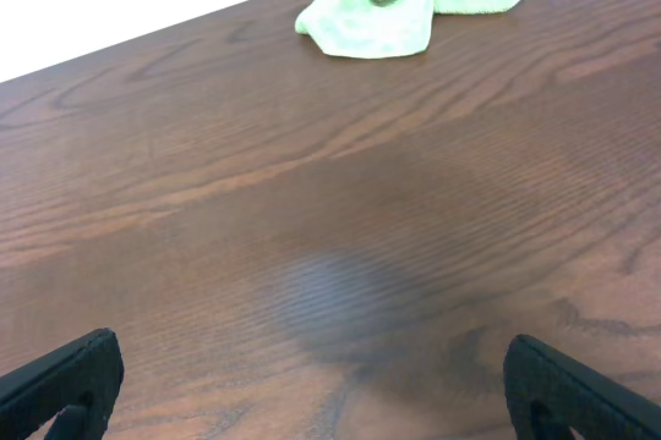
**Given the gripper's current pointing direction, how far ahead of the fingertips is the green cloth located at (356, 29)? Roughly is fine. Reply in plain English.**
Only counting the approach direction, the green cloth is forward of the fingertip plane by 42 centimetres.

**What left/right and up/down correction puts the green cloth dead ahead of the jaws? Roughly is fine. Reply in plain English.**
Getting the TCP in line with the green cloth takes 5 centimetres right and 8 centimetres up.

